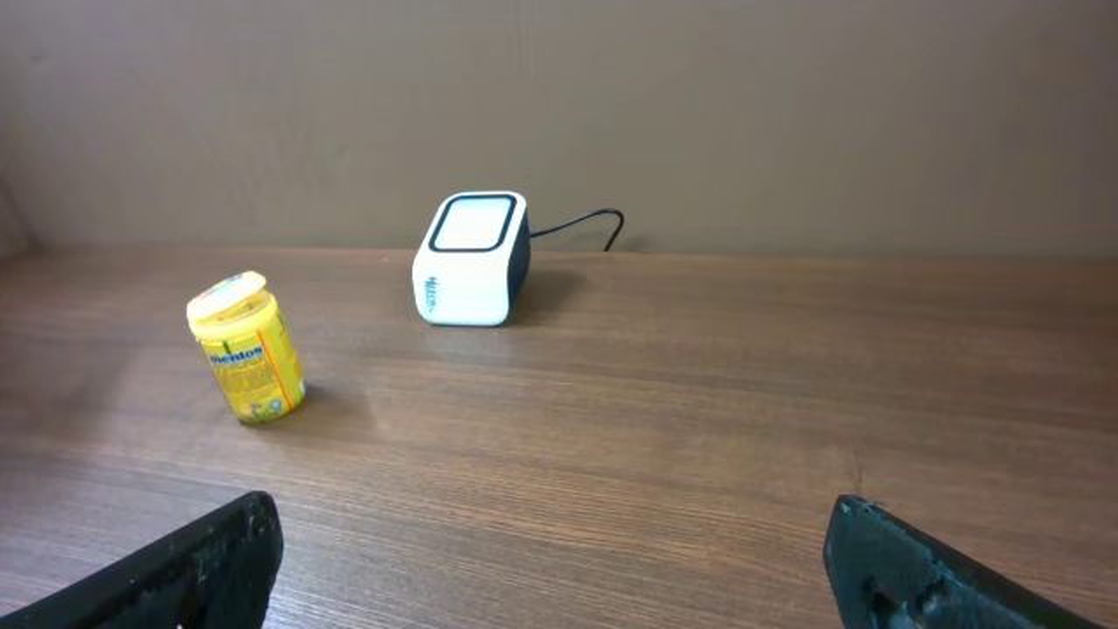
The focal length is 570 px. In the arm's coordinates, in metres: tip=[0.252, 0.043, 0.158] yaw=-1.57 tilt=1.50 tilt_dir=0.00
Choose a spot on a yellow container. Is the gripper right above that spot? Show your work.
Yellow container: at (248, 350)
Spot straight below the gripper: below the image
Error right in the image ≈ -0.222 m
Error up in the image ≈ 0.263 m
Image right, in the arm's axes = (cos(yaw), sin(yaw)) = (cos(-1.57), sin(-1.57)) = (0.001, -1.000)
Image up, in the arm's axes = (-sin(yaw), cos(yaw)) = (1.000, 0.001)
Move = error right × image right + error up × image up = -0.222 × (0.001, -1.000) + 0.263 × (1.000, 0.001) = (0.263, 0.222) m
Target = tip + move = (0.252, 0.043) + (0.263, 0.222) = (0.515, 0.265) m
Distance to move = √(0.263² + 0.222²) = 0.344 m
Lined up (within 0.02 m)? 0.344 ≥ 0.02, so no
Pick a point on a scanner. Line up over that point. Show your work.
Scanner: at (472, 259)
Spot straight below the gripper: below the image
Error right in the image ≈ -0.083 m
Error up in the image ≈ 0.392 m
Image right, in the arm's axes = (cos(yaw), sin(yaw)) = (cos(-1.57), sin(-1.57)) = (0.001, -1.000)
Image up, in the arm's axes = (-sin(yaw), cos(yaw)) = (1.000, 0.001)
Move = error right × image right + error up × image up = -0.083 × (0.001, -1.000) + 0.392 × (1.000, 0.001) = (0.392, 0.083) m
Target = tip + move = (0.252, 0.043) + (0.392, 0.083) = (0.644, 0.126) m
Distance to move = √(0.392² + 0.083²) = 0.401 m
Lined up before the move (within 0.02 m)? 0.401 ≥ 0.02, so no
